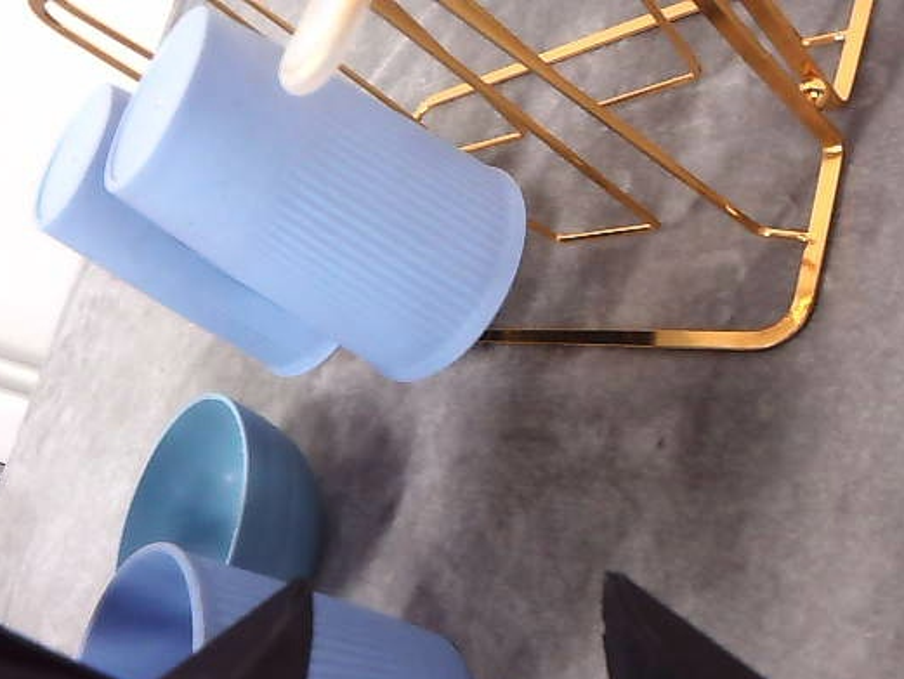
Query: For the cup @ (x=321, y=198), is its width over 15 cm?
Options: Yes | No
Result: No
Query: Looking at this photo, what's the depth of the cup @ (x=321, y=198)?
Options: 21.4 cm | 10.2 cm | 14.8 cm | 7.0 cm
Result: 21.4 cm
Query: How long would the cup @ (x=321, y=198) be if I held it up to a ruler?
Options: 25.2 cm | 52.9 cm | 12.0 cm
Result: 12.0 cm
